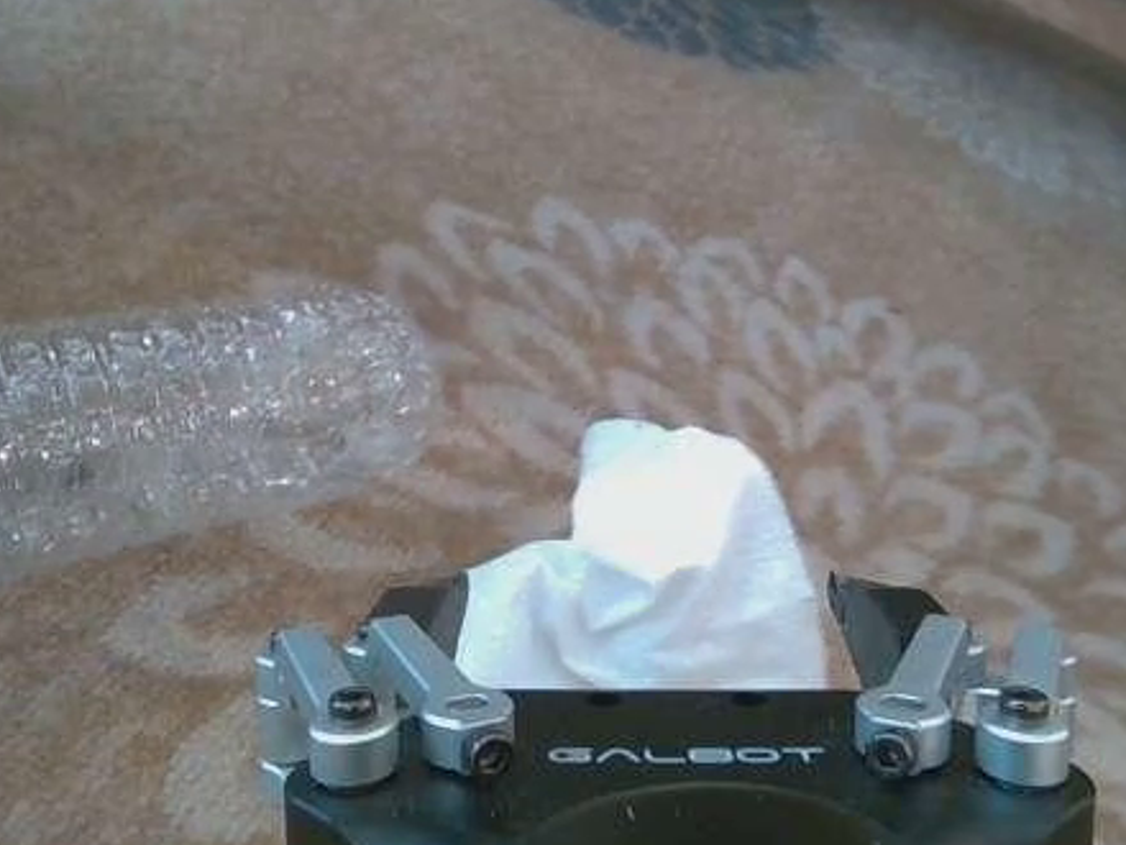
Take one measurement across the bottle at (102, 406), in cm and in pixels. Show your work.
Real size ≈ 5.9 cm
Edges: (93, 319), (118, 546)
Apparent size = √((118 - 93)² + (546 - 319)²) = 228 px
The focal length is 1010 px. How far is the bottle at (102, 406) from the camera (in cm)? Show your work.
Depth = focal length · real size / apparent size = 1010 · 5.9 / 228 = 26.1 cm
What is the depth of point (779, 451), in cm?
41.7
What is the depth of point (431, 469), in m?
0.341
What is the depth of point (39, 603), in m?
0.258
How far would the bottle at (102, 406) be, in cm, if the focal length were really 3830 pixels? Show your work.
Depth = focal length · real size / apparent size = 3830 · 5.9 / 228 = 99.1 cm
